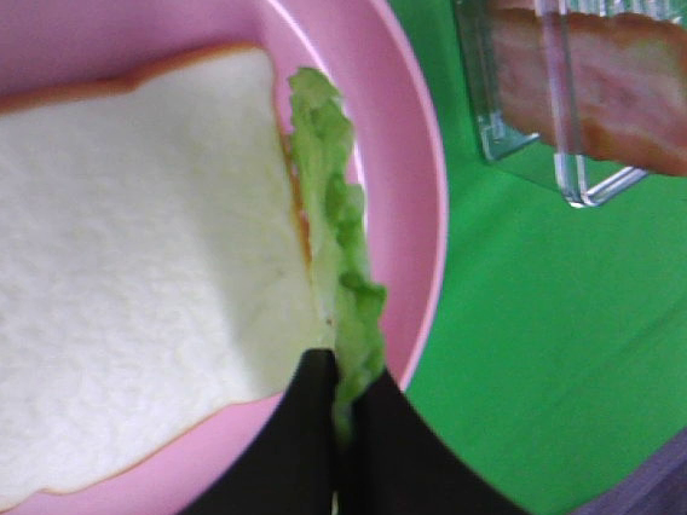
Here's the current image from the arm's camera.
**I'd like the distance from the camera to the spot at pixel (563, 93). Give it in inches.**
roughly 7.2 inches

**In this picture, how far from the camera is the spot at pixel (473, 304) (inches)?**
roughly 10.2 inches

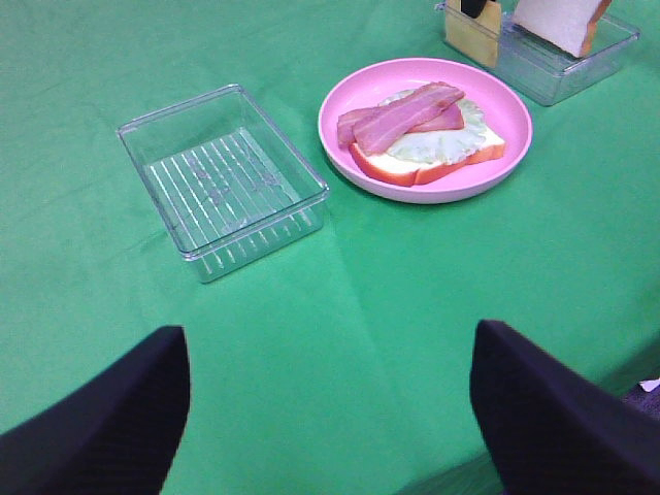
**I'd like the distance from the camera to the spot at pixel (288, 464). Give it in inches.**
roughly 13.2 inches

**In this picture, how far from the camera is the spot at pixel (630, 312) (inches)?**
roughly 15.6 inches

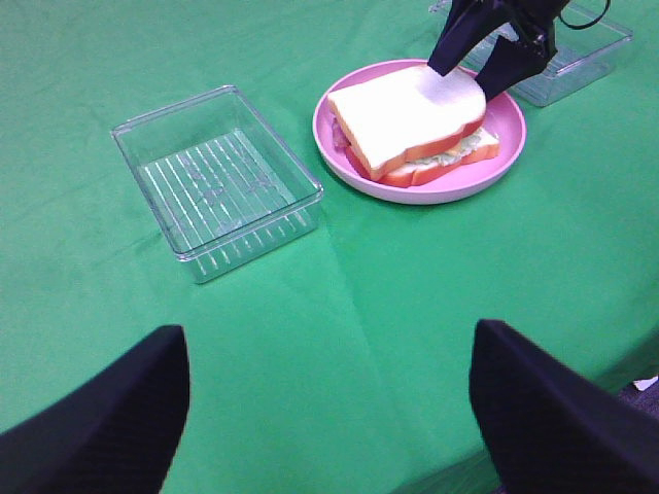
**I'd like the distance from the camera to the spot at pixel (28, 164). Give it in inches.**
roughly 21.3 inches

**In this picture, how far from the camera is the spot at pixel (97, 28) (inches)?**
roughly 28.5 inches

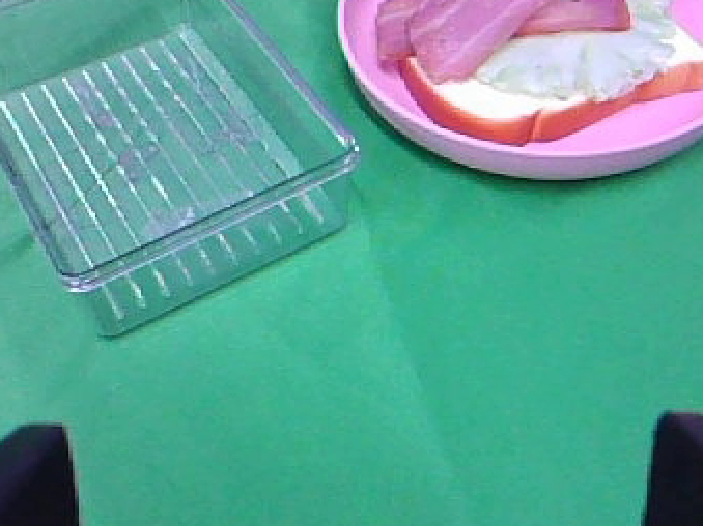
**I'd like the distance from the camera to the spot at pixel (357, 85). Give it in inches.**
roughly 20.7 inches

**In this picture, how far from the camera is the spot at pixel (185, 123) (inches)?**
roughly 20.1 inches

